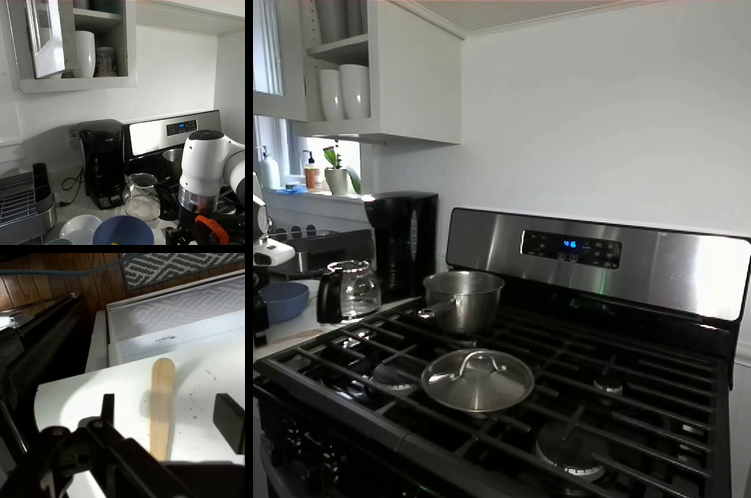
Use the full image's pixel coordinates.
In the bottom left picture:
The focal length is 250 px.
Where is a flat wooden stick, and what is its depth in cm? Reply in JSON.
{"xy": [161, 402], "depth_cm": 18.9}
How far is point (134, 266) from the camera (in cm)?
99.0
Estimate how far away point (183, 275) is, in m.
1.00
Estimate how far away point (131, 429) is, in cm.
19.8
